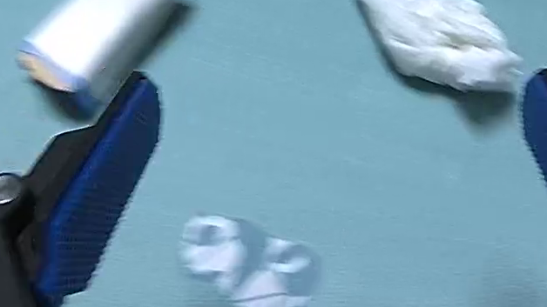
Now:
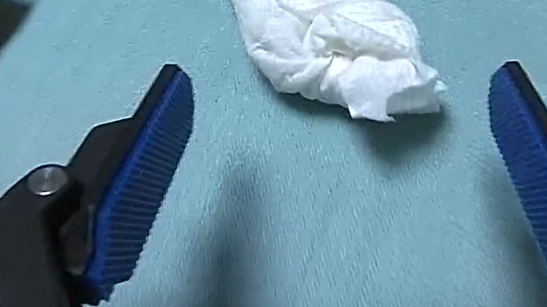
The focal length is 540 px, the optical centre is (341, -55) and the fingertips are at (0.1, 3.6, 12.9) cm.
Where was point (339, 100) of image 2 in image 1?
[450, 76]
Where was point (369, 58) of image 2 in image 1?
[474, 48]
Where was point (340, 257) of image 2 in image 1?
[446, 188]
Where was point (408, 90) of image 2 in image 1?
[500, 66]
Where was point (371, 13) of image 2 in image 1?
[472, 20]
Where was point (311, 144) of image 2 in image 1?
[423, 110]
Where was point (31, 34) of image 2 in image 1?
[196, 29]
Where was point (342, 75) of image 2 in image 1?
[457, 58]
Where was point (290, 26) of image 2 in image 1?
[417, 25]
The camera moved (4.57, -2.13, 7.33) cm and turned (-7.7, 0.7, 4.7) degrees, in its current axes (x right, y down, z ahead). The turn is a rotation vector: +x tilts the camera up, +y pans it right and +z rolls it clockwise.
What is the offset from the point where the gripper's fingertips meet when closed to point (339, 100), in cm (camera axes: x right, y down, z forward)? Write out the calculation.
Same point in image 1: (450, 76)
Lens distortion: too large to triangulate
Depth by eye: about 14.3 cm
Right of the camera = (x - centre x) * depth / focal length = (339 - 341) * 14.3 / 540 = -0.1 cm
Down from the camera = (y - centre y) * depth / focal length = (100 - (-55)) * 14.3 / 540 = 4.1 cm
Offset = (right, down, depth) - fingertips = (-0.1, 4.1, 14.3) - (0.1, 3.6, 12.9) = (-0.2, 0.5, 1.4) cm
Would closing now pinch that exact spot? maybe
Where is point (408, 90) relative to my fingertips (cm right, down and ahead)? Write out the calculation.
Same point in image 1: (500, 66)
Lens distortion: small
With the camera's turn undone = (500, 66) rotated by (7.7, -0.7, -4.7) degrees = (496, -21)
Disparity in y = -21 - 90 = -111 px
Pixels from centre = -21 - (-55) = 34 px
Depth = (focal length * move down - pixels from centre * move ahead) / disparity = (540 * (-2.13) - 34 * 7.33) / (-111) = (-1150.2 - 249.22) / (-111) = -1399.42 / (-111) = 12.6 cm
Right of the camera = (x - centre x) * depth / focal length = (408 - 341) * 12.6 / 540 = 1.6 cm
Down from the camera = (y - centre y) * depth / focal length = (90 - (-55)) * 12.6 / 540 = 3.4 cm
Offset = (right, down, depth) - fingertips = (1.6, 3.4, 12.6) - (0.1, 3.6, 12.9) = (1.5, -0.2, -0.3) cm
Would closing now pinch that exact spot? yes
